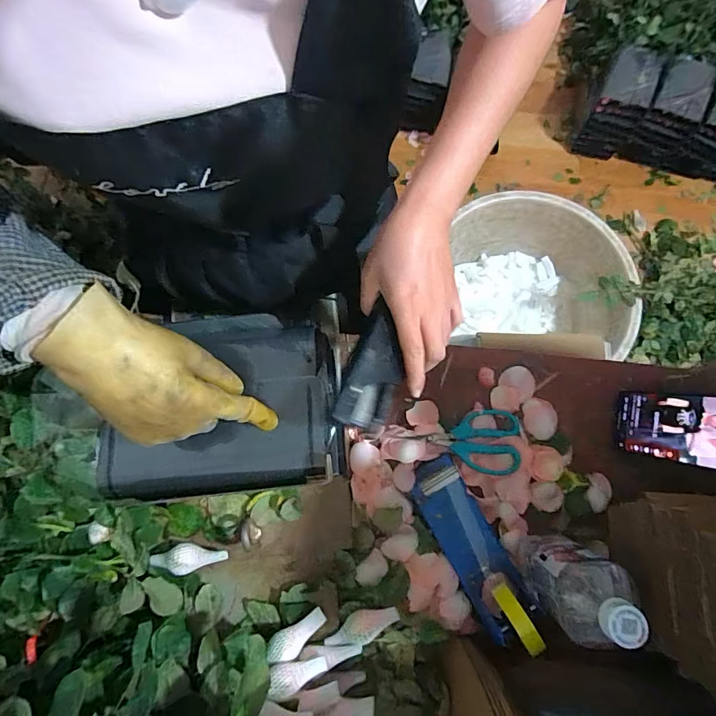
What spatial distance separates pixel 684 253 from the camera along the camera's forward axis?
143.7 centimetres

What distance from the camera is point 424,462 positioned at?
51.6cm

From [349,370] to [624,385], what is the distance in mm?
390

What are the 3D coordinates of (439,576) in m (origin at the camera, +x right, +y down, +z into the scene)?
(0.097, 0.255, 0.503)

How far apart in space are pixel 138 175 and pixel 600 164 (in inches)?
69.03

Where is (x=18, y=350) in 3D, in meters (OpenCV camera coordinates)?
(-0.231, -0.005, 0.314)

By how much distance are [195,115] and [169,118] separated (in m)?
0.013

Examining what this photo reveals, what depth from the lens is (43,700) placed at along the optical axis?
17.29 inches

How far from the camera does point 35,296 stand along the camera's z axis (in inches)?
11.50

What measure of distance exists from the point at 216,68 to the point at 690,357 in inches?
61.74

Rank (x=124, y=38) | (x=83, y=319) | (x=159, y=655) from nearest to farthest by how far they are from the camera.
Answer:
1. (x=124, y=38)
2. (x=83, y=319)
3. (x=159, y=655)

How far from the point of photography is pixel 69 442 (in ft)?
1.382

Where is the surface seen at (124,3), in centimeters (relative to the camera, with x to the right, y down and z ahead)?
(-9.6, -14.8, 18.4)

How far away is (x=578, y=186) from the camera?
1.525m

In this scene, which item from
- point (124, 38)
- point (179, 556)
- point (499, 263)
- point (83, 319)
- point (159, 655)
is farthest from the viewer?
point (499, 263)

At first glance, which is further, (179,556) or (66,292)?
(179,556)

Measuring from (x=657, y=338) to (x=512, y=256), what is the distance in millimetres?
527

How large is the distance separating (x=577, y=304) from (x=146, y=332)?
1.245m

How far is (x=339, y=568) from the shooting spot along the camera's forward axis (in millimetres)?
501

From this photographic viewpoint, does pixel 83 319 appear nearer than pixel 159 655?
Yes

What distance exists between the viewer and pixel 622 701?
414mm

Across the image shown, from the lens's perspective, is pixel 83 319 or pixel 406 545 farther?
pixel 406 545

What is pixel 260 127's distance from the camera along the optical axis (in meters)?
0.232
